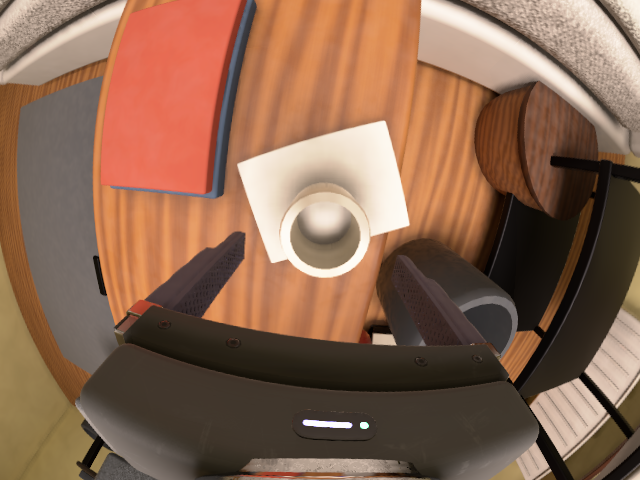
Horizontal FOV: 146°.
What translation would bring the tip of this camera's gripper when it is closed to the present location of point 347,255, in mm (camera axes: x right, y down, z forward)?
(31, 4, 82)

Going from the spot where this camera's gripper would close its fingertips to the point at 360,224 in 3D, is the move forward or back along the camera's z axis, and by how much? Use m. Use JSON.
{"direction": "forward", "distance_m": 0.054}

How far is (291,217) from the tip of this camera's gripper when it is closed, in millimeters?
71

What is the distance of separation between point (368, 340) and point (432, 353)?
842mm

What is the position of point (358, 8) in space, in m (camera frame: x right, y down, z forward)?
(0.059, -0.356, 0.266)

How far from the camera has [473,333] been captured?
0.337 feet

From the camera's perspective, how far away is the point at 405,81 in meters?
0.304

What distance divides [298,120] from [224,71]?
0.126 meters

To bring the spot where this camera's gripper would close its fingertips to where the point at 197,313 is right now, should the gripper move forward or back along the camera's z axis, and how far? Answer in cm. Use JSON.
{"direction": "back", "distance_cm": 9.2}

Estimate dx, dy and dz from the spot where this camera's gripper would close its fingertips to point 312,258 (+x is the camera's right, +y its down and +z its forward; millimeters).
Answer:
(-9, 8, 93)

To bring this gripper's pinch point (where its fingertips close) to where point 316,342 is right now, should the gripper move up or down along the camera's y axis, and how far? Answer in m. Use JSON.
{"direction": "down", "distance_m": 0.018}

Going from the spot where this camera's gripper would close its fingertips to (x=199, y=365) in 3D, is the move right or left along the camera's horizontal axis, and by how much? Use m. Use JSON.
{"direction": "left", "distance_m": 0.033}

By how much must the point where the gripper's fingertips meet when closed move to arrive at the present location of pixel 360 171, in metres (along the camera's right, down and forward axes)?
(0.056, -0.110, 0.129)

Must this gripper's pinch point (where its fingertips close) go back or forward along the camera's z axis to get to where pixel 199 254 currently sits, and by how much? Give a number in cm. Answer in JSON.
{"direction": "back", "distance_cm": 6.4}

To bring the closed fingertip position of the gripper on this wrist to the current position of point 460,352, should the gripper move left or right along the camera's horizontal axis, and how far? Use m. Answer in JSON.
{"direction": "right", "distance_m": 0.050}

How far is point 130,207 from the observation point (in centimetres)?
36.2

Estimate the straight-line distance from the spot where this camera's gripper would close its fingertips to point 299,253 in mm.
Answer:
82

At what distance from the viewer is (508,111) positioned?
52.2cm

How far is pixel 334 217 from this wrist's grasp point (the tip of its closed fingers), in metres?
0.147

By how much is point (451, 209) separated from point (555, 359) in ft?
2.069
